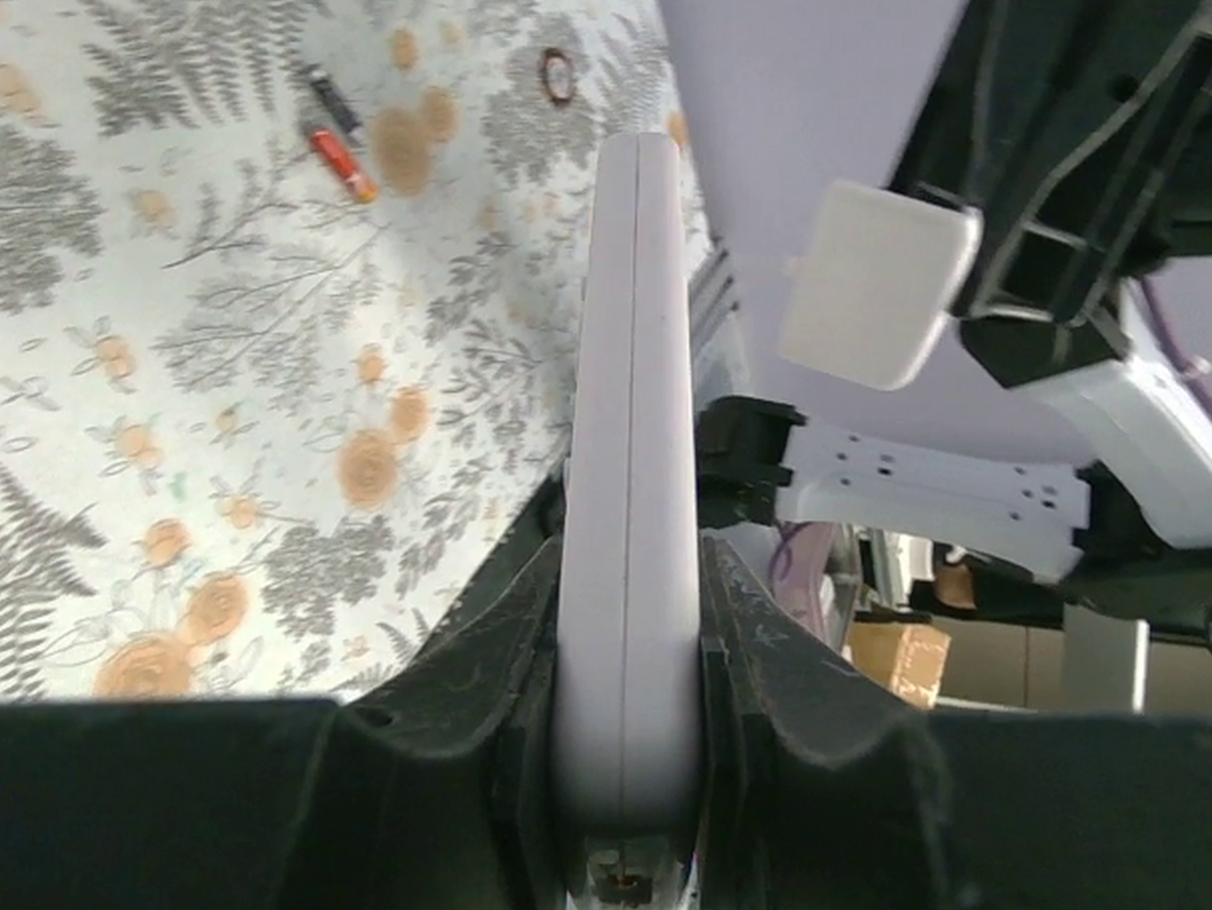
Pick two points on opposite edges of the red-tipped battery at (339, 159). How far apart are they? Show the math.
Actual span: about 4.4 cm
Edge pixels: (313, 127), (373, 200)
Span in pixels = sqrt((373 - 313)^2 + (200 - 127)^2) = 94 px
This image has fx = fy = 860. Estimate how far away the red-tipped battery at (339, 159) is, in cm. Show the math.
Depth = focal length * actual span / span in pixels = 860 * 4.4 / 94 = 40.3 cm
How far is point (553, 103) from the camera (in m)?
0.597
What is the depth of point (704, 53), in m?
0.766
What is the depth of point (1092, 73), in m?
0.222
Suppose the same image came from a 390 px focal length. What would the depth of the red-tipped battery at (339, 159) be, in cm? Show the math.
Depth = focal length * actual span / span in pixels = 390 * 4.4 / 94 = 18.3 cm
